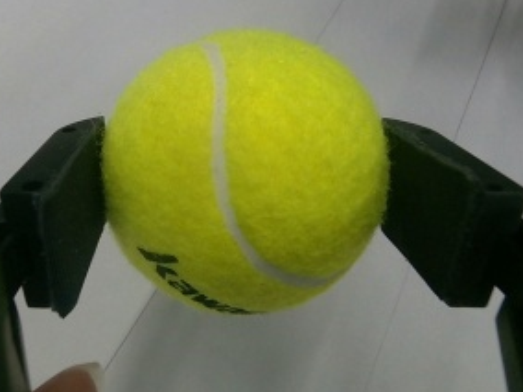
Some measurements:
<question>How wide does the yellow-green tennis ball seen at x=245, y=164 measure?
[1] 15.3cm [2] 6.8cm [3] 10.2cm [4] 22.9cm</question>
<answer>2</answer>
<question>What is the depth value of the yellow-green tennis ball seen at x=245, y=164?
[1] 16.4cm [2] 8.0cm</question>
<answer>2</answer>
